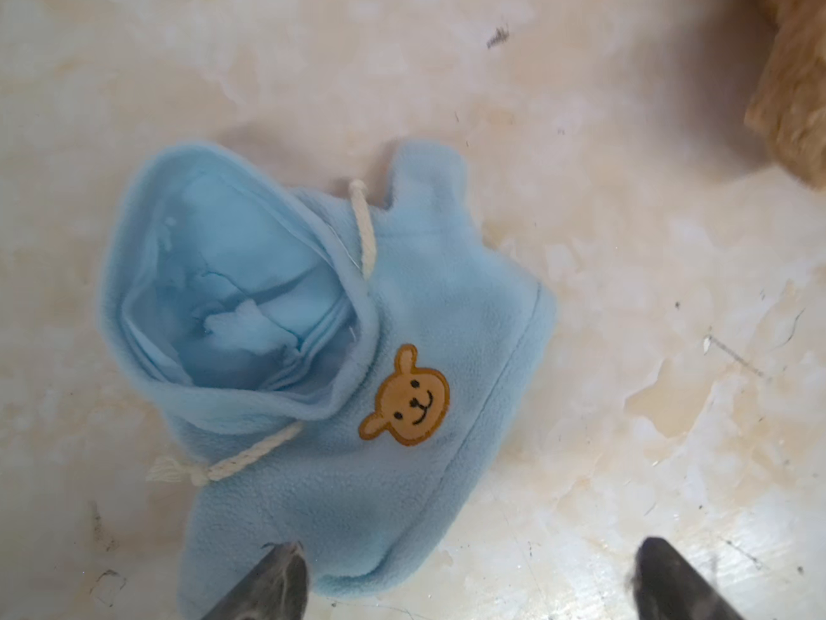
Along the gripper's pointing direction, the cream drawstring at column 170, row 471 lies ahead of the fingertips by 80 mm.
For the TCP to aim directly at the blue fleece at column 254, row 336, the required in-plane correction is 88 mm to the left and 3 mm up.
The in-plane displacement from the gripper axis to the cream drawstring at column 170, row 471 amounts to 129 mm to the left and 50 mm down.
